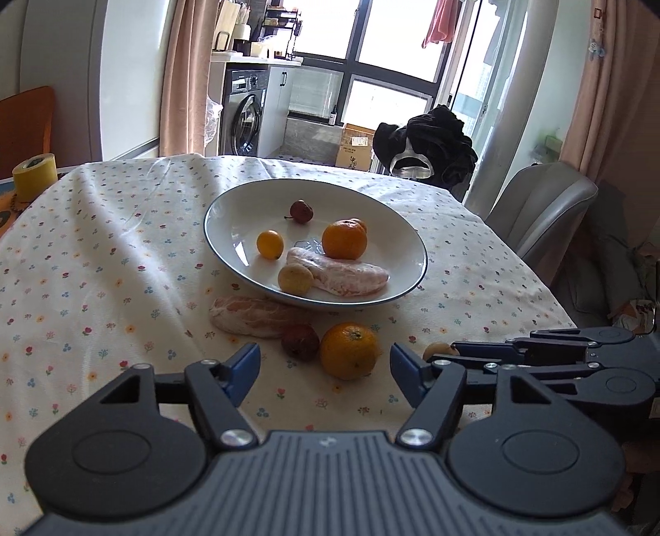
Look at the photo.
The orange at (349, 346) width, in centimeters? Something like 3.7 cm.
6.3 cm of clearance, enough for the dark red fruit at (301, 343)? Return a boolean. true
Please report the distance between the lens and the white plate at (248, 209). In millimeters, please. 303 mm.
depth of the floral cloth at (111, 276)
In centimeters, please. Looks like 21.5 cm.
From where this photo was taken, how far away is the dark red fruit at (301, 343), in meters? 0.194 m from the camera.
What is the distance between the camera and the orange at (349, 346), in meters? Roughly 0.184 m from the viewpoint.
